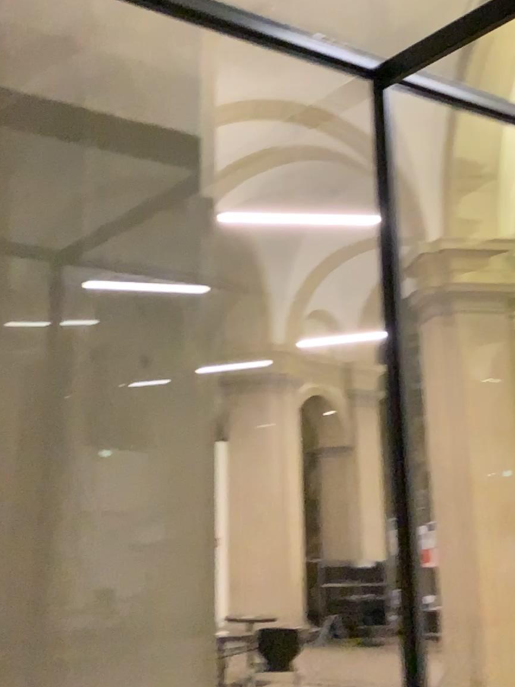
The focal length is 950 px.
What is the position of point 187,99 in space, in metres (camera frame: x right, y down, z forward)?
(-0.25, -0.88, 3.36)

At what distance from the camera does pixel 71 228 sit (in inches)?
114

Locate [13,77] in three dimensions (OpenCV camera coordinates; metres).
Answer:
(-0.76, -0.83, 2.86)

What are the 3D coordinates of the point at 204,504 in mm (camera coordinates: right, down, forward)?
(-177, 535, 3236)

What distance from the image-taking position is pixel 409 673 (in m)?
2.86

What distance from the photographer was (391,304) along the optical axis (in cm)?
308

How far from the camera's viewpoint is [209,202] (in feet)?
11.6

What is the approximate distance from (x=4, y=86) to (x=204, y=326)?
1.08 m

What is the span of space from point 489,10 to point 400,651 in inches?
75.6

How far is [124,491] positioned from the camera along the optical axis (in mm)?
2887

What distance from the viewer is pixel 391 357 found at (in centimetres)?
304

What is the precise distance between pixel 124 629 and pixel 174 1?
1850 mm

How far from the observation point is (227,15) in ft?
9.31

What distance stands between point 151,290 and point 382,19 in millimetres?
1176

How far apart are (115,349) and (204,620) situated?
0.95m

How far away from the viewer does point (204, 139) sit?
3.49 metres

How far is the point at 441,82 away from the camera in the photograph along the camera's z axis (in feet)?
11.0
